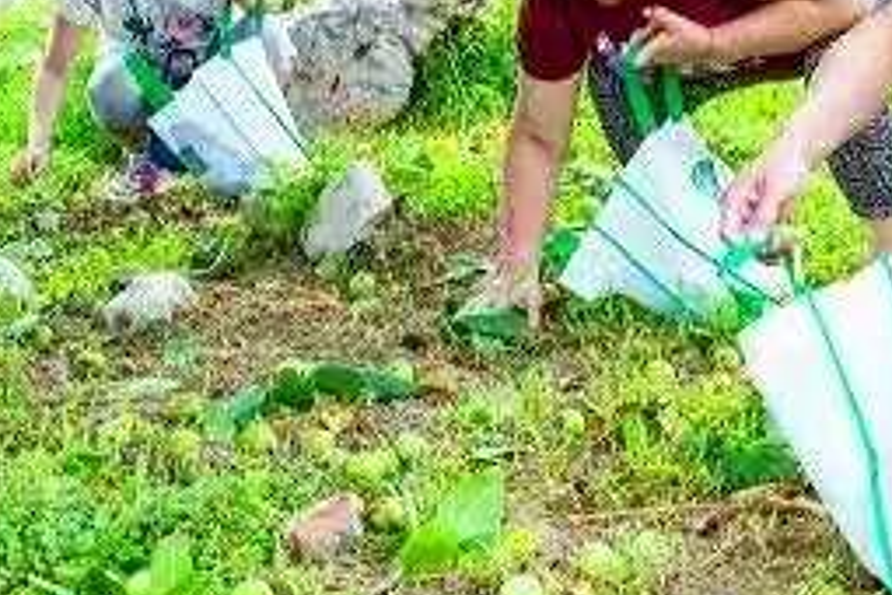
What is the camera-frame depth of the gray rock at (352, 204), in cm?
508.6
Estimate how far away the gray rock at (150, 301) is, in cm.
459.4
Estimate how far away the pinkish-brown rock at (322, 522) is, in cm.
306.1
